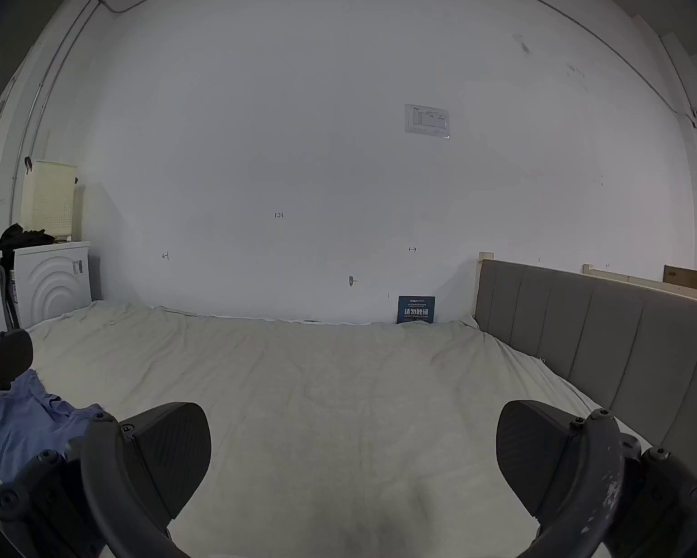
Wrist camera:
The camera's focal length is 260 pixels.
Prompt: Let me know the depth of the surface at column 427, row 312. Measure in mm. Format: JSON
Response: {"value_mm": 1176}

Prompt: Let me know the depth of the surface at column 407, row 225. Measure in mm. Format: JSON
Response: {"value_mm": 1125}

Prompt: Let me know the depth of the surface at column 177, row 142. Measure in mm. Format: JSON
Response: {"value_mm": 1036}

